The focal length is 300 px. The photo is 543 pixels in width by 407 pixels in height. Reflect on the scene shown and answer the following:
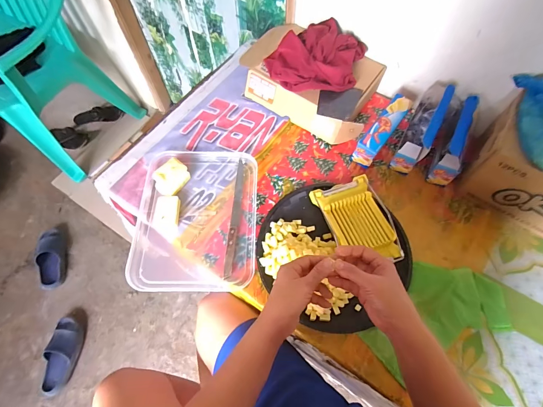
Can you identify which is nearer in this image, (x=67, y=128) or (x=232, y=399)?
(x=232, y=399)

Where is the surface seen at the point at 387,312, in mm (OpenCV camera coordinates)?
(152, 142, 387)

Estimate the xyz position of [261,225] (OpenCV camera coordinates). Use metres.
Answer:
(-0.021, 0.046, 0.614)

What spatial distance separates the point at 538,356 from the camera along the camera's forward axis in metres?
0.520

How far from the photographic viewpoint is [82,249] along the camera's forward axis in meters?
1.384

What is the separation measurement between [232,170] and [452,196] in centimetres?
49.4

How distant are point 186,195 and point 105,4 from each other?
3.667 ft

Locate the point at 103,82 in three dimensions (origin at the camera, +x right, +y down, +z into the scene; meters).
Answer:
(-0.850, -0.610, 1.528)

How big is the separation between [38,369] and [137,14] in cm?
149.4

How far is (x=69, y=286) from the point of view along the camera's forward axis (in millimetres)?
1310

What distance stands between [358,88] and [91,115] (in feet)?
5.585

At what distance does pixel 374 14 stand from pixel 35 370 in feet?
5.343

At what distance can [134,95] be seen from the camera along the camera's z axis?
5.821ft

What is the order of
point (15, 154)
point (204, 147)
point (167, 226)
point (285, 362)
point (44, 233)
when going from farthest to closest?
point (15, 154) → point (44, 233) → point (204, 147) → point (167, 226) → point (285, 362)

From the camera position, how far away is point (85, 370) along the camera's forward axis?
45.31 inches

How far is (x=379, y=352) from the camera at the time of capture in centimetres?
51.9

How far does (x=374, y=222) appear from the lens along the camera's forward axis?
1.925ft

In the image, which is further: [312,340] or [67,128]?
[67,128]

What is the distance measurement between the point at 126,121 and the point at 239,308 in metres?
1.526

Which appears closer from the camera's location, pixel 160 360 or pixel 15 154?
pixel 160 360

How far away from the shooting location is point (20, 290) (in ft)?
4.262

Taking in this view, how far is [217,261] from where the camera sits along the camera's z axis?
1.930 feet

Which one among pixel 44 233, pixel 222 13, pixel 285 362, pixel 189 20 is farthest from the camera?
pixel 44 233
